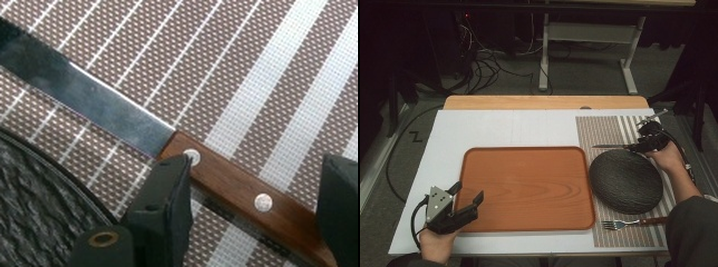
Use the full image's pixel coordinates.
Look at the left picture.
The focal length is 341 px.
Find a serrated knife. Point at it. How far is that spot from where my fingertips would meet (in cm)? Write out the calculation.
Where the fingertips would meet: at (254, 194), depth ≈ 11.2 cm
Serrated knife: at (132, 124), depth ≈ 11.9 cm
Forward = object depth - fingertip depth = 11.9 - 11.2 = 0.7 cm
Right of the fingertips ≈ -4.2 cm
Down from the fingertips ≈ -2.4 cm
Total distance = sqrt(forward^2 + right^2 + down^2) = sqrt(0.7^2 + (-4.2)^2 + (-2.4)^2) = 4.9 cm
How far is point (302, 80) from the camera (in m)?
0.13
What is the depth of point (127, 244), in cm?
6.6
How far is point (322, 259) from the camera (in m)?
0.11
